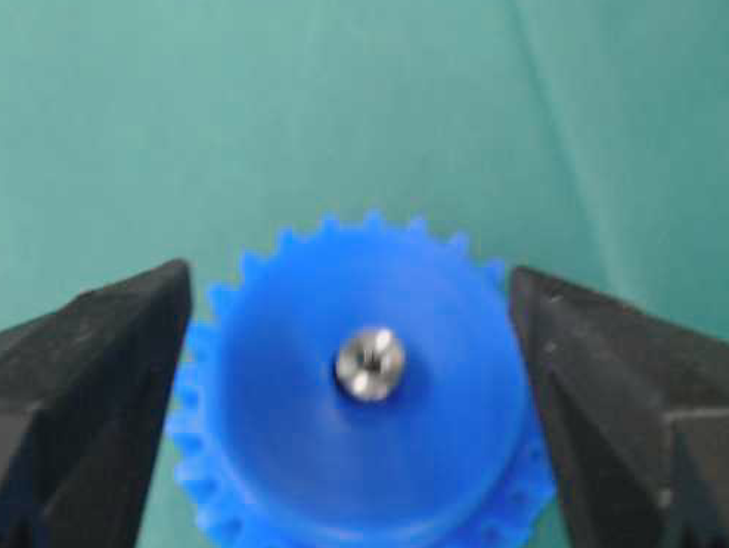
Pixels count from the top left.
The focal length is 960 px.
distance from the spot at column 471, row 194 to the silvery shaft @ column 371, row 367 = 81 mm
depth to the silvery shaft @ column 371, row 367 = 171 mm
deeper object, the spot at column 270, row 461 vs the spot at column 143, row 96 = the spot at column 143, row 96
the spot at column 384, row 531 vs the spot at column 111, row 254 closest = the spot at column 384, row 531
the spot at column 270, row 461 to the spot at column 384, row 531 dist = 23 mm
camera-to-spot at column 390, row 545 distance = 165 mm
